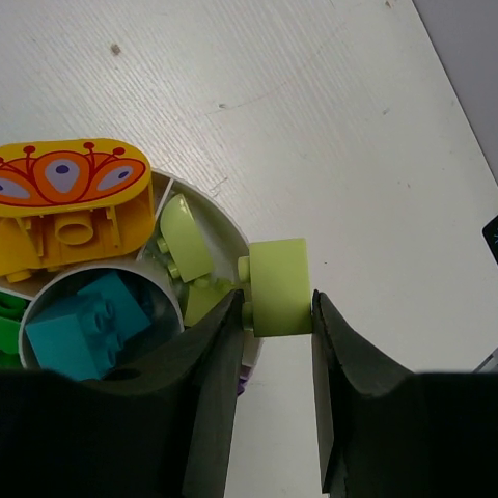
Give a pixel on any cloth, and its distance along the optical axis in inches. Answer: not in the image
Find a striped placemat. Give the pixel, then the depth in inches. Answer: not in the image
